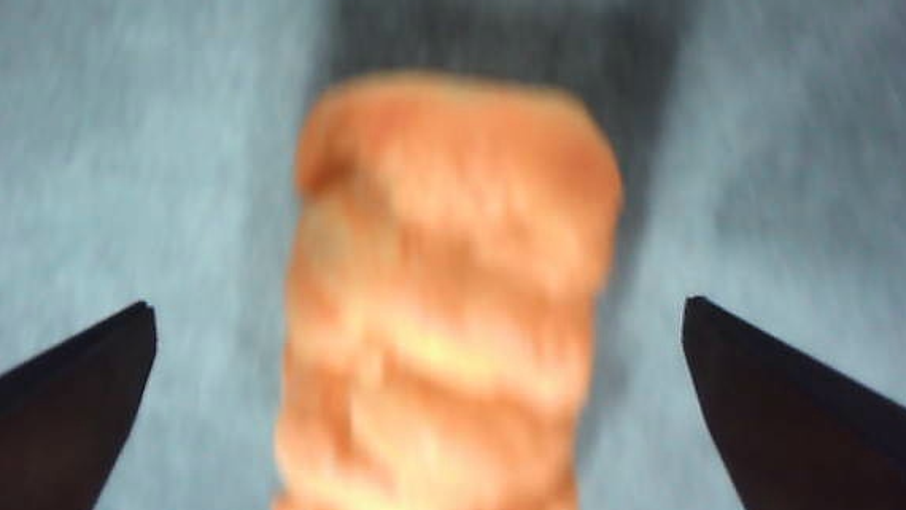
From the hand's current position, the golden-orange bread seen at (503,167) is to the right.
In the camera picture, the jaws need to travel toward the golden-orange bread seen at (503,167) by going up.
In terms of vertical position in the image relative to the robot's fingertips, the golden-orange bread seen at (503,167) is further up.
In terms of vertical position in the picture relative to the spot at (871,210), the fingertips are further down.
